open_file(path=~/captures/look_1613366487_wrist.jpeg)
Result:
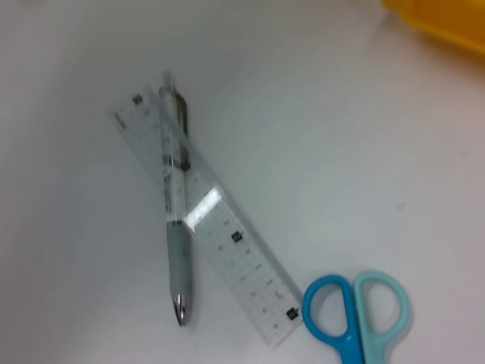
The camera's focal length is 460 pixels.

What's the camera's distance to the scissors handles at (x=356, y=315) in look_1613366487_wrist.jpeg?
Looking through the camera, the scissors handles at (x=356, y=315) in look_1613366487_wrist.jpeg is about 229 mm away.

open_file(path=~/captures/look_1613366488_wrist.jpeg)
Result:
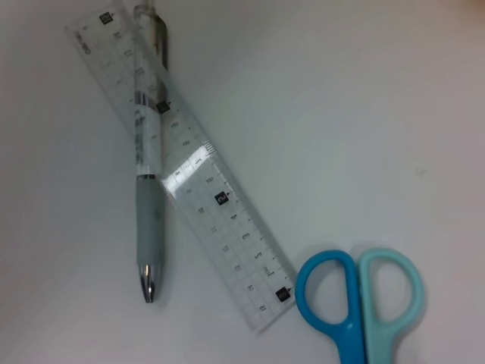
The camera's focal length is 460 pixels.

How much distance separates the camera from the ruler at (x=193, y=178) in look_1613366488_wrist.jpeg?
The z-distance from the camera to the ruler at (x=193, y=178) in look_1613366488_wrist.jpeg is 209 mm.

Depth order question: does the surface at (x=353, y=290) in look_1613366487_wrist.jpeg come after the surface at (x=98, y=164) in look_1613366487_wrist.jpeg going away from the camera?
no

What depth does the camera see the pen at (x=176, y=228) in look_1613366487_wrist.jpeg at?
The pen at (x=176, y=228) in look_1613366487_wrist.jpeg sits 250 mm from the camera.

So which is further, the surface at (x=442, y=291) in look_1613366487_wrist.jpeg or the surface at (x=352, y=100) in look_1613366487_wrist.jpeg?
Depth comparison of the surface at (x=442, y=291) in look_1613366487_wrist.jpeg and the surface at (x=352, y=100) in look_1613366487_wrist.jpeg: the farther is the surface at (x=352, y=100) in look_1613366487_wrist.jpeg.

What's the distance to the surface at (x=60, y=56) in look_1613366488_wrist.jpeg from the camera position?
The surface at (x=60, y=56) in look_1613366488_wrist.jpeg lies at roughly 230 mm from the camera.

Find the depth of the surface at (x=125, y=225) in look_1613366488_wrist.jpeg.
The camera sees the surface at (x=125, y=225) in look_1613366488_wrist.jpeg at a depth of 208 mm.

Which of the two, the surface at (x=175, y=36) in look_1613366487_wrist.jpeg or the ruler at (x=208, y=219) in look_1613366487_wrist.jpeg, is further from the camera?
Looking at the surface at (x=175, y=36) in look_1613366487_wrist.jpeg and the ruler at (x=208, y=219) in look_1613366487_wrist.jpeg, the one further back is the surface at (x=175, y=36) in look_1613366487_wrist.jpeg.

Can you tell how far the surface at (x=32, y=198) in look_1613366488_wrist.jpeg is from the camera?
Relative to the camera, the surface at (x=32, y=198) in look_1613366488_wrist.jpeg sits at a depth of 214 mm.

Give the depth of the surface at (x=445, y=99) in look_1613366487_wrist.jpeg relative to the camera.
Judging by eye, the surface at (x=445, y=99) in look_1613366487_wrist.jpeg is 258 mm from the camera.

